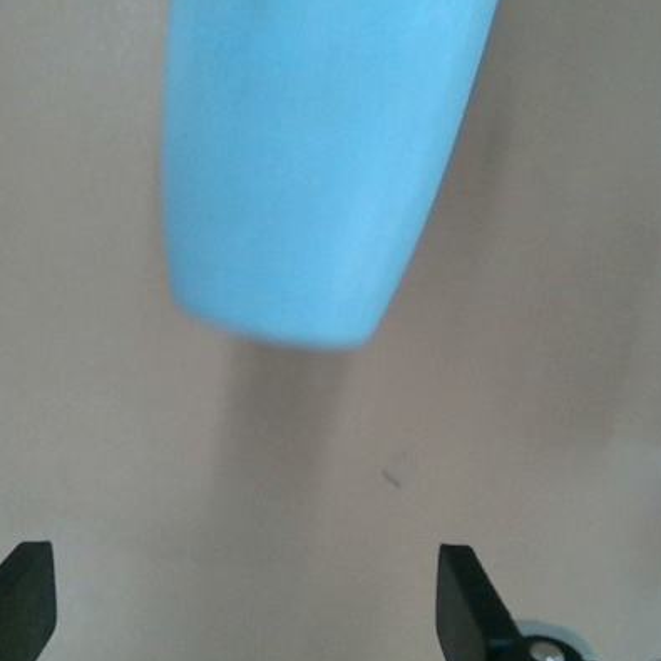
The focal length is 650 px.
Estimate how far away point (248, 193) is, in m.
0.190
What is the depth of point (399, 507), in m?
0.499
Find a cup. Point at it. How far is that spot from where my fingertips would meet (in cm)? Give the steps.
Where the fingertips would meet: pixel (245, 583), depth ~ 16.4 cm
Cup: pixel (323, 131), depth ~ 18.5 cm
Forward = object depth - fingertip depth = 18.5 - 16.4 = 2.1 cm
Right of the fingertips ~ 2.1 cm
Down from the fingertips ~ -12.1 cm
Straight-line distance = sqrt(forward**2 + right**2 + down**2) = sqrt(2.1**2 + 2.1**2 + (-12.1)**2) = 12.5 cm
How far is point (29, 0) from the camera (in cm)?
41.8
